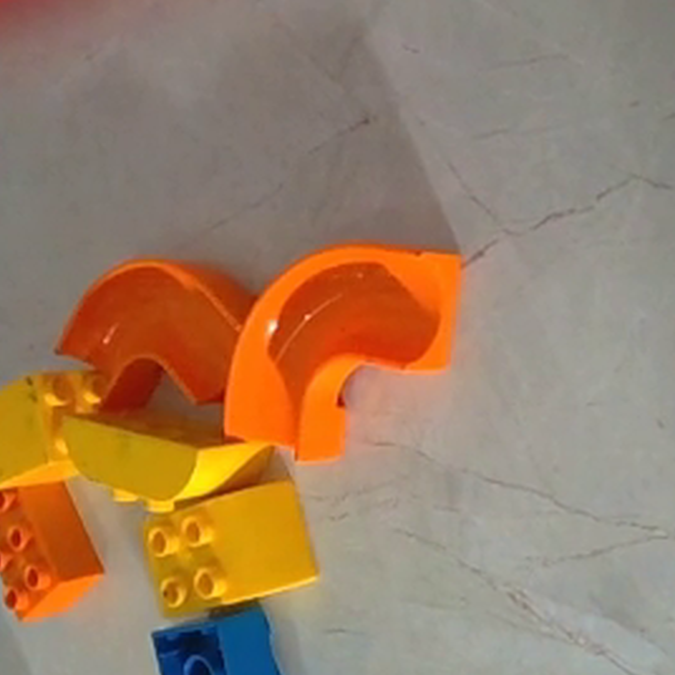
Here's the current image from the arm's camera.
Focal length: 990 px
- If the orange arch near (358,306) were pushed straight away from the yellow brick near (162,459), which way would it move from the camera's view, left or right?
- right
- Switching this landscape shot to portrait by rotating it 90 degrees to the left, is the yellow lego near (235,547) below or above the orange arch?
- below
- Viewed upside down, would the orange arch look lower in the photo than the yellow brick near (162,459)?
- yes
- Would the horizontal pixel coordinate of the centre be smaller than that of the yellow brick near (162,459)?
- no
